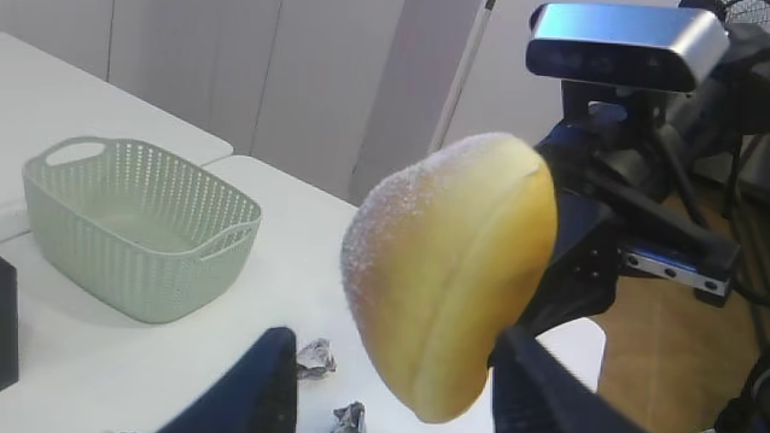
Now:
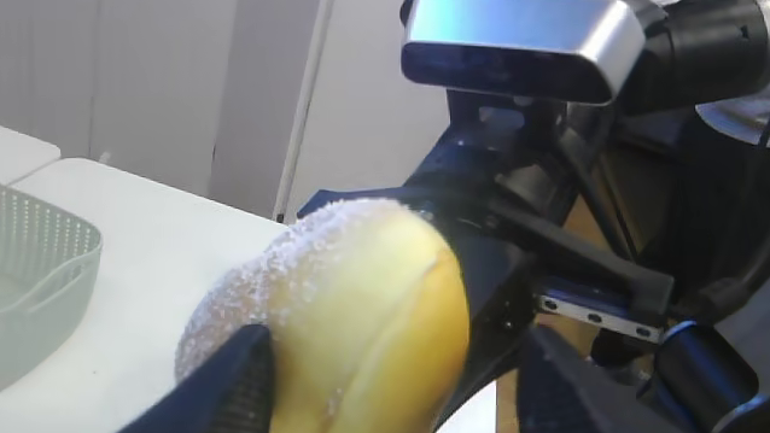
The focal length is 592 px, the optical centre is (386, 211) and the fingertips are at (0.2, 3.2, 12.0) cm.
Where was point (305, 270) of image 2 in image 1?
[446, 169]
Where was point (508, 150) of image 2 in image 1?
[610, 136]
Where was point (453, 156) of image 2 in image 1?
[561, 134]
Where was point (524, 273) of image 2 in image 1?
[612, 228]
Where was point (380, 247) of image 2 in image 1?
[498, 155]
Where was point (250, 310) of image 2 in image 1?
[405, 196]
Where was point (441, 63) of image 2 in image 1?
[558, 57]
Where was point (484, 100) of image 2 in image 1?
[592, 92]
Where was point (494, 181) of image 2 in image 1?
[593, 155]
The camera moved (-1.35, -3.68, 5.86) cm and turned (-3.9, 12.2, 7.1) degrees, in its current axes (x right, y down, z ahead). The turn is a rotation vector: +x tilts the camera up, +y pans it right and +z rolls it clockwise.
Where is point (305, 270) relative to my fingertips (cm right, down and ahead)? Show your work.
In image 1: (446, 169)
Lens distortion: small
Without the rotation = (446, 169) rotated by (3.9, -12.2, -7.1) degrees = (311, 129)
Disparity in y = 129 − 270 = -141 px
Pixels from centre = 129 − 211 = -82 px
Depth = (focal length × move down − pixels from centre × move ahead) ÷ disparity = (592 × (-3.68) − (-82) × 5.86) ÷ (-141) = (-2178.56 − (-480.52)) ÷ (-141) = -1698.04 ÷ (-141) = 12.0 cm
Right of the camera = (x − centre x) × depth ÷ focal length = (305 − 386) × 12.0 ÷ 592 = -1.6 cm
Down from the camera = (y − centre y) × depth ÷ focal length = (270 − 211) × 12.0 ÷ 592 = 1.2 cm
From the fingertips = (right, down, depth) − fingertips = (-1.6, 1.2, 12.0) − (0.2, 3.2, 12.0) = (-1.8, -2.0, 0.0) cm
Between the fingers? no
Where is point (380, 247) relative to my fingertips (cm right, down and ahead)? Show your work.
In image 1: (498, 155)
Lens distortion: small
Without the rotation = (498, 155) rotated by (3.9, -12.2, -7.1) degrees = (361, 110)
Disparity in y = 110 − 247 = -137 px
Pixels from centre = 110 − 211 = -101 px
Depth = (focal length × move down − pixels from centre × move ahead) ÷ disparity = (592 × (-3.68) − (-101) × 5.86) ÷ (-137) = (-2178.56 − (-591.86)) ÷ (-137) = -1586.7 ÷ (-137) = 11.6 cm
Right of the camera = (x − centre x) × depth ÷ focal length = (380 − 386) × 11.6 ÷ 592 = -0.1 cm
Down from the camera = (y − centre y) × depth ÷ focal length = (247 − 211) × 11.6 ÷ 592 = 0.7 cm
From the fingertips = (right, down, depth) − fingertips = (-0.1, 0.7, 11.6) − (0.2, 3.2, 12.0) = (-0.3, -2.5, -0.4) cm
Between the fingers? no
